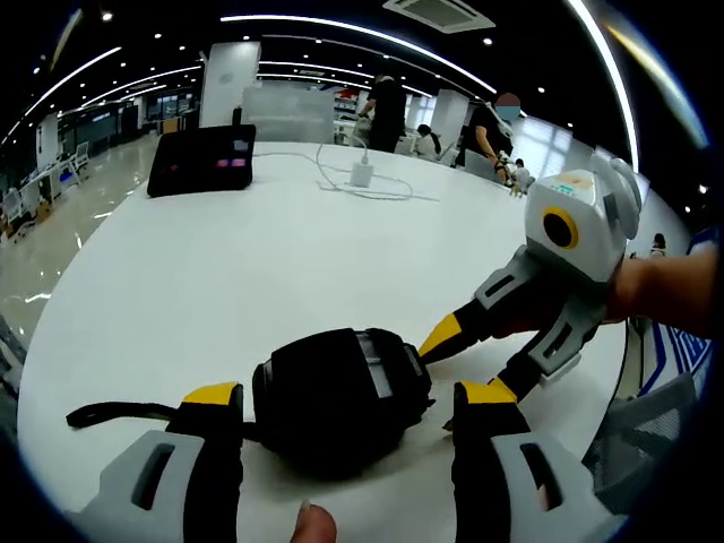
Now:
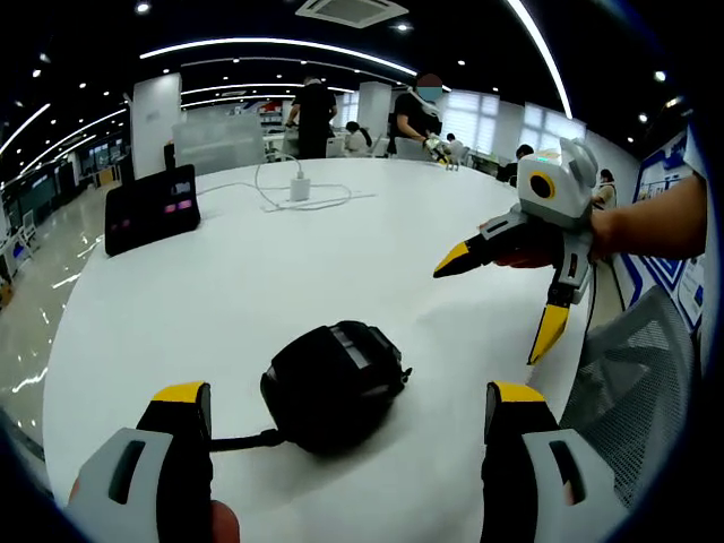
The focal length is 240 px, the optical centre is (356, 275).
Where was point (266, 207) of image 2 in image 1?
[322, 184]
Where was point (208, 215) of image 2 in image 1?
[261, 179]
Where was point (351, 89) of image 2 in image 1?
[428, 93]
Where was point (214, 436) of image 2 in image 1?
hidden
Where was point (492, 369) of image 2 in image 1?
hidden
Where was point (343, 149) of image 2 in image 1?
[411, 151]
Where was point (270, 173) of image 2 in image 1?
[334, 153]
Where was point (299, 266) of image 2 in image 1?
[342, 252]
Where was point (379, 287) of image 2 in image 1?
[422, 297]
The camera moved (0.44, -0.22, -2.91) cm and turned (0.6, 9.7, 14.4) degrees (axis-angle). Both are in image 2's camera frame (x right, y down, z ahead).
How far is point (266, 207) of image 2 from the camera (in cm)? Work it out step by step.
Match in image 1: (322, 184)
Lens distortion: too large to triangulate
Depth by eye ≈ 48.8 cm
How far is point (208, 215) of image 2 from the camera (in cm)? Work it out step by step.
Match in image 1: (261, 179)
Lens distortion: too large to triangulate
Depth by eye ≈ 44.6 cm
